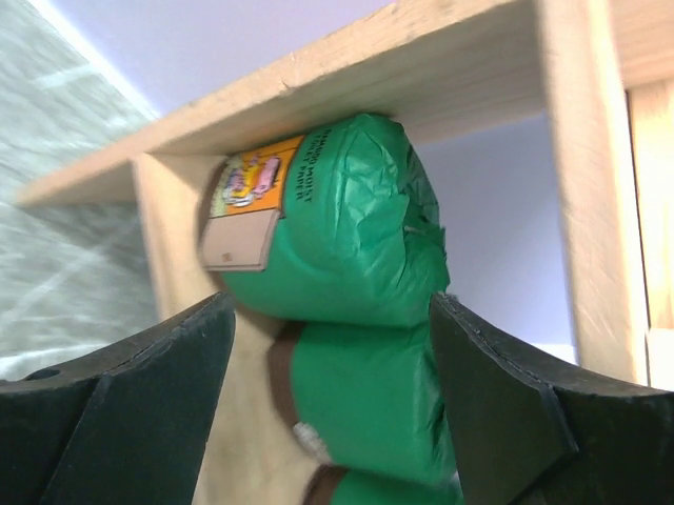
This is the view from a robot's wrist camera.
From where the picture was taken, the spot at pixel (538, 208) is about 40.9 centimetres away.
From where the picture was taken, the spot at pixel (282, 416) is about 28.2 centimetres away.
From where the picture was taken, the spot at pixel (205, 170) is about 25.6 centimetres away.
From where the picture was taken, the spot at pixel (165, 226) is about 23.2 centimetres away.
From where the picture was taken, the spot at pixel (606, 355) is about 11.2 centimetres away.
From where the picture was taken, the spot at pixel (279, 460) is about 28.6 centimetres away.
